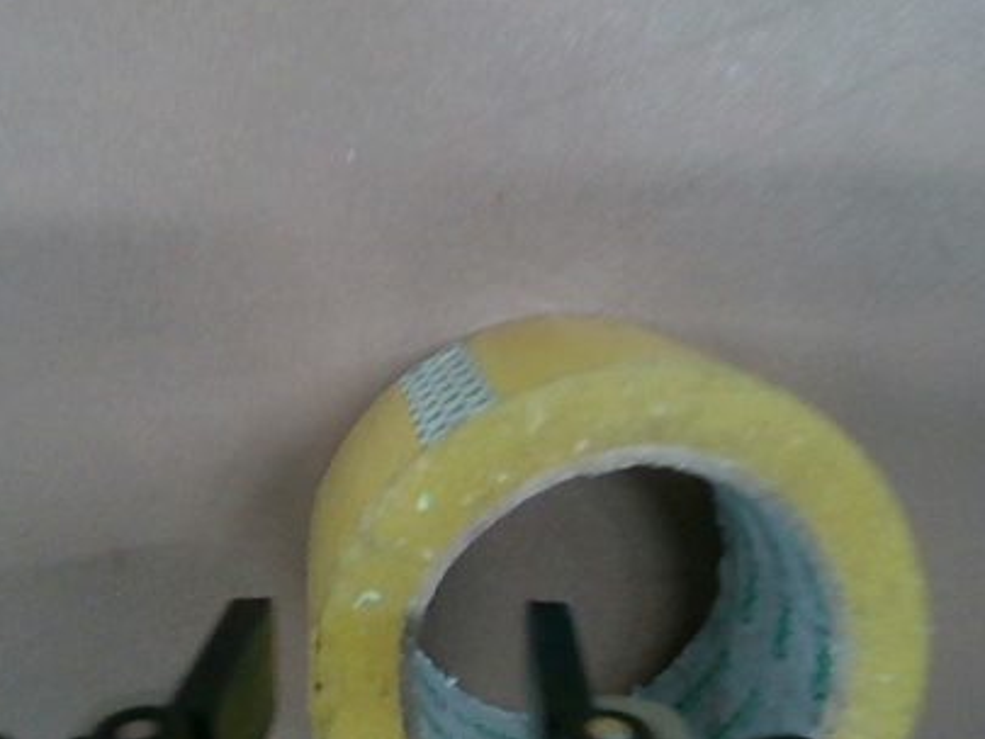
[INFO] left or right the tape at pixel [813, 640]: right
